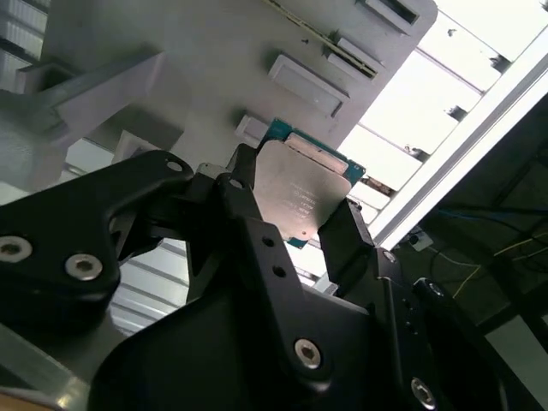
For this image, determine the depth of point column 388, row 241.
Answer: 31.9 cm
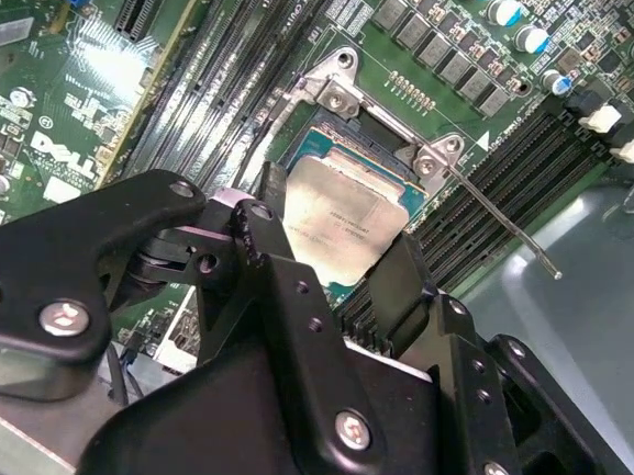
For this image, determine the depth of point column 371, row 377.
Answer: 8.4 cm
